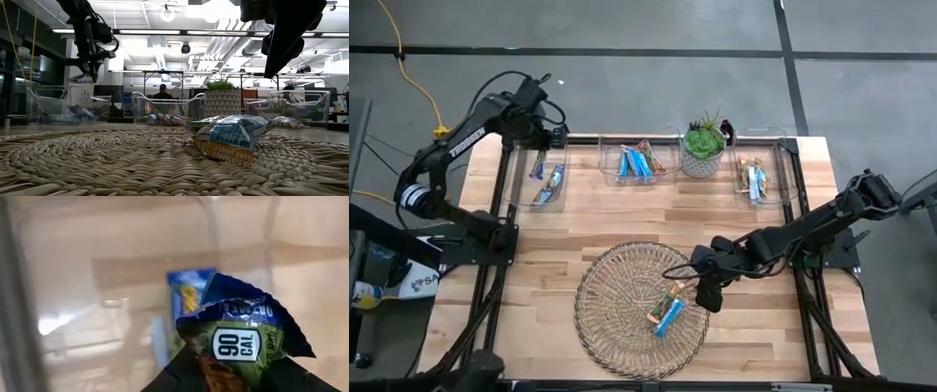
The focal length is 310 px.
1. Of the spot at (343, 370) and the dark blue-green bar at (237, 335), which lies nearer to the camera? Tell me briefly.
That's the dark blue-green bar at (237, 335).
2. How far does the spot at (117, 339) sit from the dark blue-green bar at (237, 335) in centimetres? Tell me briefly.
It's about 19.4 centimetres.
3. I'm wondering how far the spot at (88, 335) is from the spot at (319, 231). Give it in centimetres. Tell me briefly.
20.9 centimetres or so.
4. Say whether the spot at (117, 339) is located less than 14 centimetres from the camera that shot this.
no
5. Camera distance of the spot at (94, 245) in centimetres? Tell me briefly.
The spot at (94, 245) sits about 24.5 centimetres away.
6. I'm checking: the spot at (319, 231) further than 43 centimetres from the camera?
no
